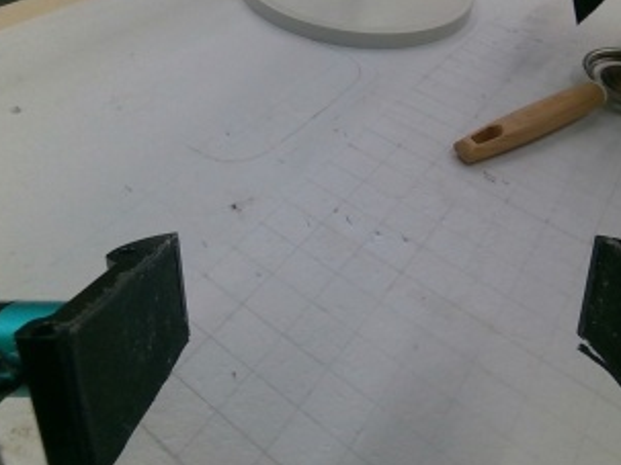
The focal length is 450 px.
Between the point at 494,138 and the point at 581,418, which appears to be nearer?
the point at 581,418

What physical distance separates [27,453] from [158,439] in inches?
1.66

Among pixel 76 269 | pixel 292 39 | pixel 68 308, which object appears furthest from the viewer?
pixel 292 39

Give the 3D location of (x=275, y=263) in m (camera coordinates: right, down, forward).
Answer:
(-0.016, 0.014, 0.210)

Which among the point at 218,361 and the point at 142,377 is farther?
the point at 218,361

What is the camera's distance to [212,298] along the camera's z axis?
0.197 meters

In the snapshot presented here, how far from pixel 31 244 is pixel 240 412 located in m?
0.128

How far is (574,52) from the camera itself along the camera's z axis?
0.351 meters

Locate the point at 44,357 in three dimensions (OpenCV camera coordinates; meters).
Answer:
(-0.035, 0.016, 0.060)

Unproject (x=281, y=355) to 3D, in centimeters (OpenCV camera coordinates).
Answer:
(-1.1, 5.0, 18.2)

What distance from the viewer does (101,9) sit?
1.152 ft

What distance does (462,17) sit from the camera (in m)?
0.355

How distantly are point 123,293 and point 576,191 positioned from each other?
257 millimetres

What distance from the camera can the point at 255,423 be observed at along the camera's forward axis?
0.165m

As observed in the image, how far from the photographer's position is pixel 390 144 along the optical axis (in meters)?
0.266

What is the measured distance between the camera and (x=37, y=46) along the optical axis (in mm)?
316

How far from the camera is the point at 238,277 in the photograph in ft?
0.670

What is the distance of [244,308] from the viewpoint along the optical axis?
19.4 cm

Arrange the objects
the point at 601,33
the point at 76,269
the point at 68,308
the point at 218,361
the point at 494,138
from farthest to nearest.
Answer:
the point at 601,33 > the point at 494,138 > the point at 76,269 > the point at 218,361 > the point at 68,308

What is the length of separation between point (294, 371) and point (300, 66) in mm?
221

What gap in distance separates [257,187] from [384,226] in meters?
0.071

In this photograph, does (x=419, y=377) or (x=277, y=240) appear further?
(x=277, y=240)

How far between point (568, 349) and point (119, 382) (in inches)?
7.29
